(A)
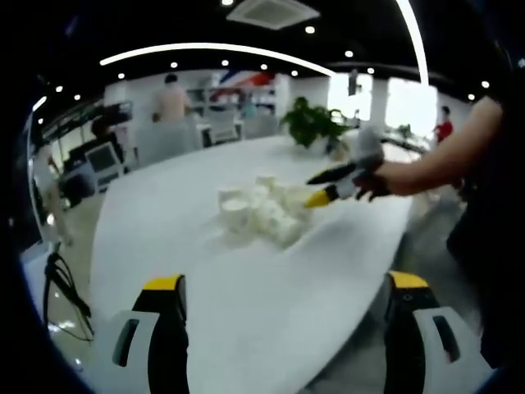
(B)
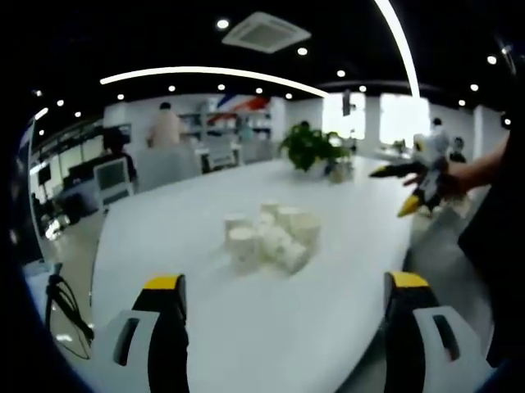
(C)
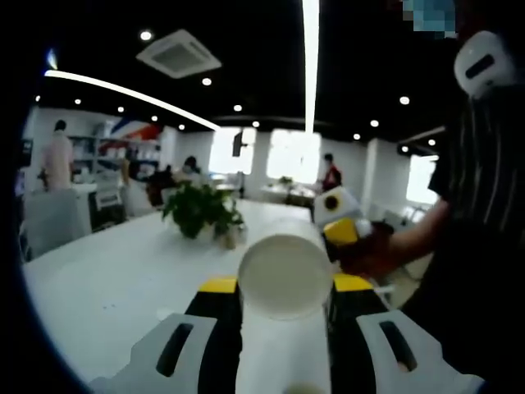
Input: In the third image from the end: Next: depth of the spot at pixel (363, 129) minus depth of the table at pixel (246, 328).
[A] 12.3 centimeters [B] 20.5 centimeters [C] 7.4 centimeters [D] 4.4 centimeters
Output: C
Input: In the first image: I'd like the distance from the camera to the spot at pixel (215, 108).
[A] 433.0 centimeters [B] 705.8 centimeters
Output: A
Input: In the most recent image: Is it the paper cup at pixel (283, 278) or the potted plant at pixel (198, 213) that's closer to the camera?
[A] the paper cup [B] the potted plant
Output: A
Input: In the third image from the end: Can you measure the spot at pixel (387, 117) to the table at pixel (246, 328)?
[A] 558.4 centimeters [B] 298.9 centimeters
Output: A
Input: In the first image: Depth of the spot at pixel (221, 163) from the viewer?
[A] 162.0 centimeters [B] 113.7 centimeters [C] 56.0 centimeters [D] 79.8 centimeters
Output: D
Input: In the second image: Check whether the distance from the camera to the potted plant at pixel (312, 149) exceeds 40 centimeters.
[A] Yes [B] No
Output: A
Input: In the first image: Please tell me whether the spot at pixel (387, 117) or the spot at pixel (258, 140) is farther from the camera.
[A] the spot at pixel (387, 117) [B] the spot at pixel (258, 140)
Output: A
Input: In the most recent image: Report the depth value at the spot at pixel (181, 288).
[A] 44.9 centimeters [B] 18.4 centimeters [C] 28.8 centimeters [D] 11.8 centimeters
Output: A
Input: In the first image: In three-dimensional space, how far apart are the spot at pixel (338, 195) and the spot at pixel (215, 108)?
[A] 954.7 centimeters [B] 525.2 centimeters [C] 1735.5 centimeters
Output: B
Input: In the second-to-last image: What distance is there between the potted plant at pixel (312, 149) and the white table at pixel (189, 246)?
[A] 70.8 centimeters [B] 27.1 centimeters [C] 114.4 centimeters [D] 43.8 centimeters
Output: A
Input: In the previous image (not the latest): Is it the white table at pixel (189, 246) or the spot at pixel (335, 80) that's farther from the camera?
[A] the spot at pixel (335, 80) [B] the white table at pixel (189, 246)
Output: A
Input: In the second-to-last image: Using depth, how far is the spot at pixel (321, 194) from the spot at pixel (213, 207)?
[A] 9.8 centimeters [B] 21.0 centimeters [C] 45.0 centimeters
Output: C
